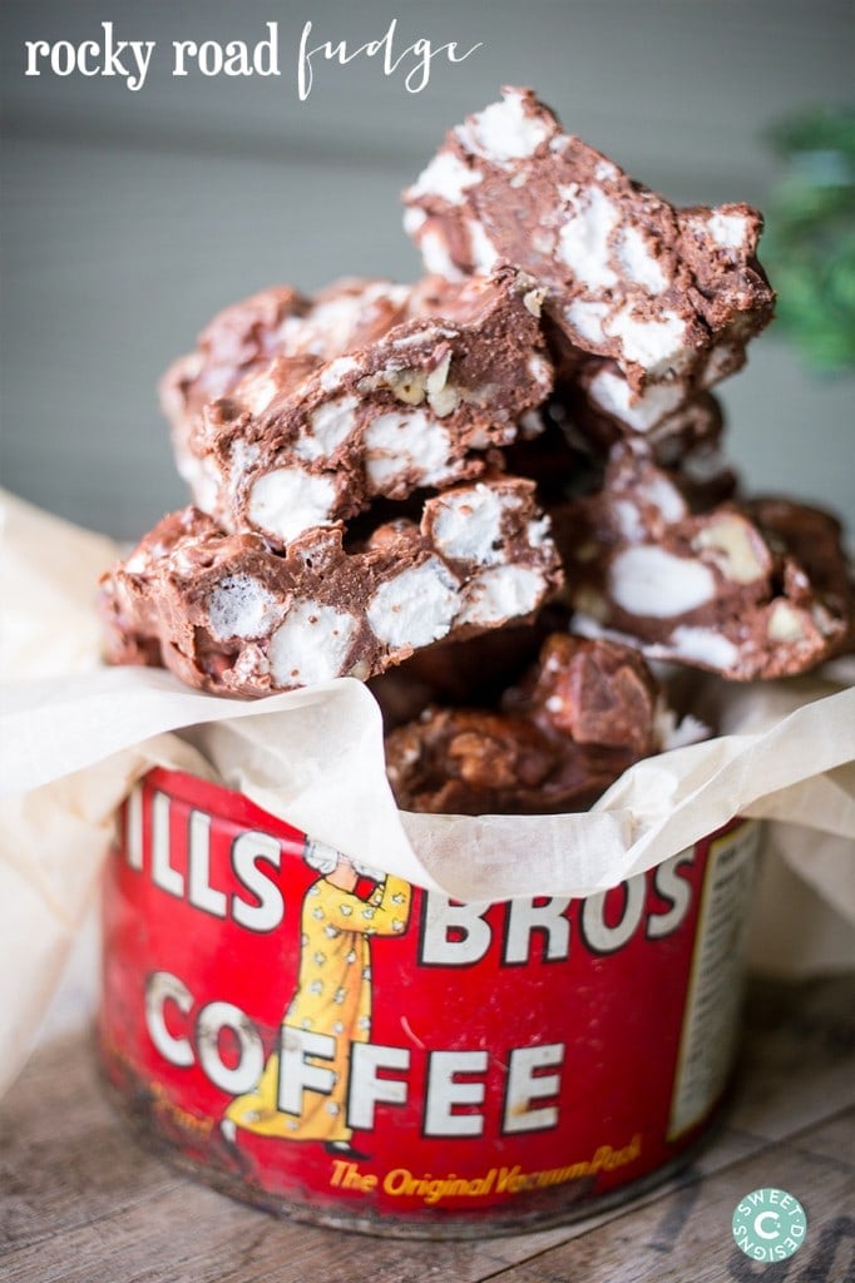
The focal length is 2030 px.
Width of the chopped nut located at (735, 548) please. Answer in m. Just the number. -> 0.011
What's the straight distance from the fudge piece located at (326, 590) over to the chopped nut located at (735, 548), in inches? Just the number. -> 3.6
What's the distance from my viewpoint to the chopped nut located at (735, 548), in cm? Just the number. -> 42.1
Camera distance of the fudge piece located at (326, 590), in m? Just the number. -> 0.384
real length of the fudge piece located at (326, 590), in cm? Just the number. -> 8.6
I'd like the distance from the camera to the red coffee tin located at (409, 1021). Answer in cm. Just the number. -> 40.2
